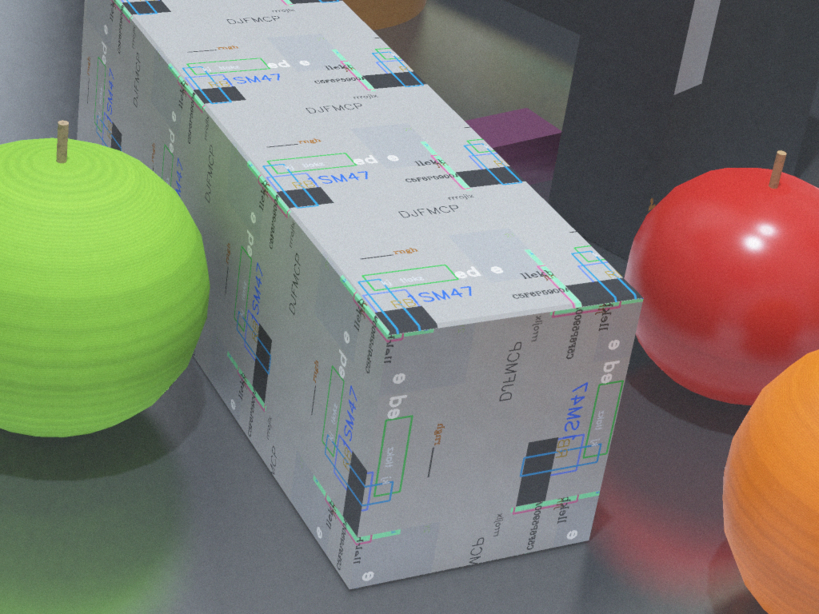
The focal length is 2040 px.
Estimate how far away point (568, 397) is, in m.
0.47
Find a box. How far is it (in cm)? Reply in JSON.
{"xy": [370, 282], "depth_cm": 45.3}
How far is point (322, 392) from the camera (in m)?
0.47
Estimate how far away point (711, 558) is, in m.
0.50
